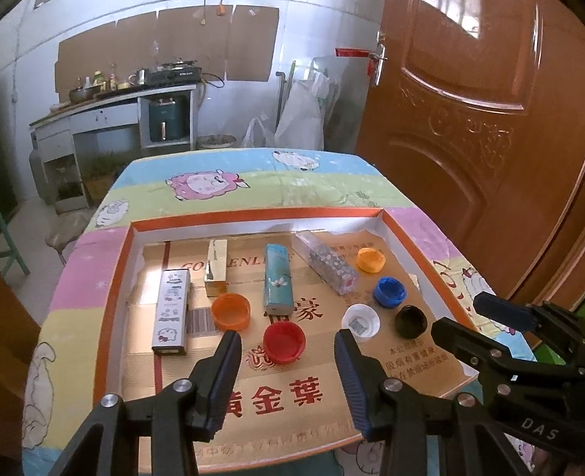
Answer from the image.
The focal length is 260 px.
point (x=382, y=373) z distance from camera: 7.9 centimetres
Distance (point (x=252, y=181), point (x=478, y=171)): 54.6 centimetres
farther item, point (x=252, y=181) vs point (x=319, y=83): point (x=319, y=83)
